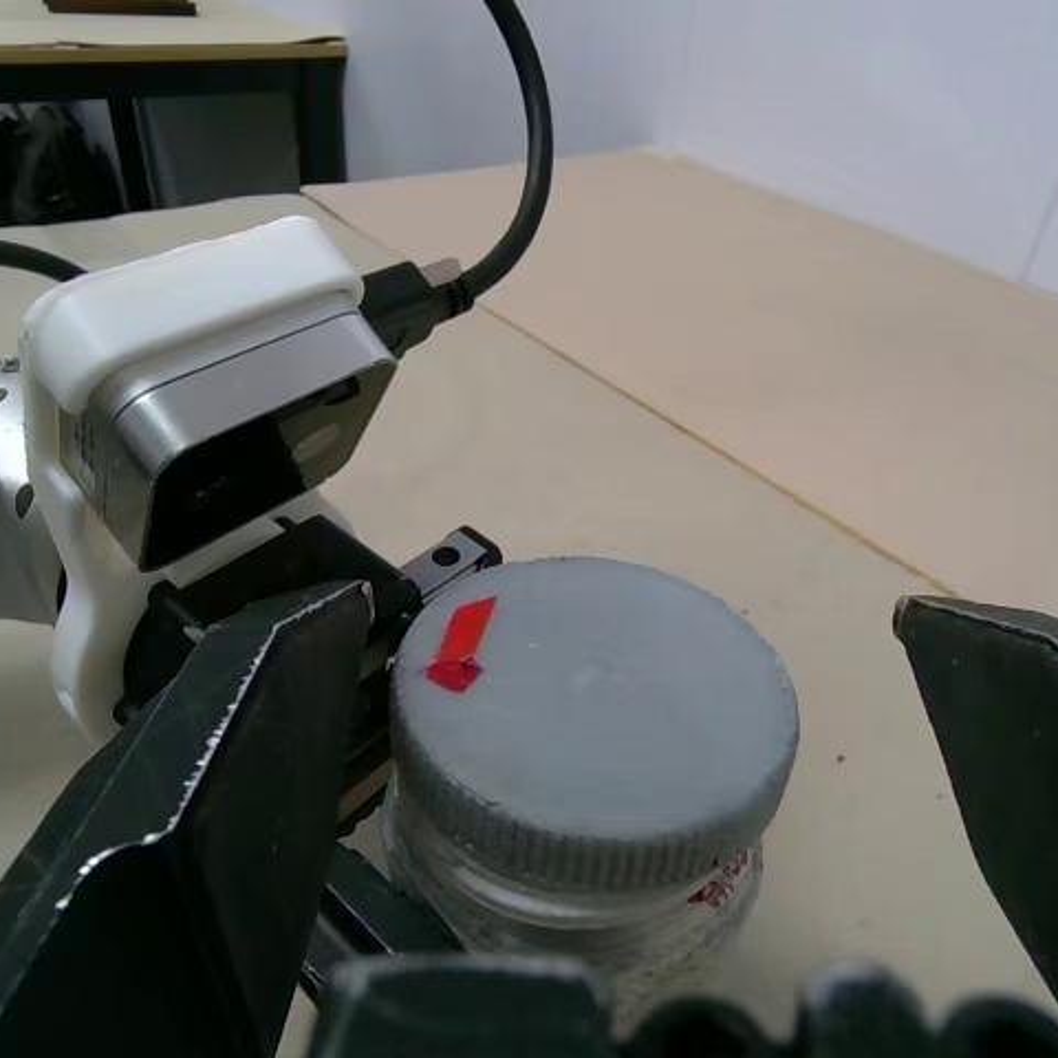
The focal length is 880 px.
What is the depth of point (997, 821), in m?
0.083
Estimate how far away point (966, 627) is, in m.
0.089
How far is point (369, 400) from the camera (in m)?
0.141
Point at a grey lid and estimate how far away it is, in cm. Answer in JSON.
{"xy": [613, 750], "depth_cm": 10.6}
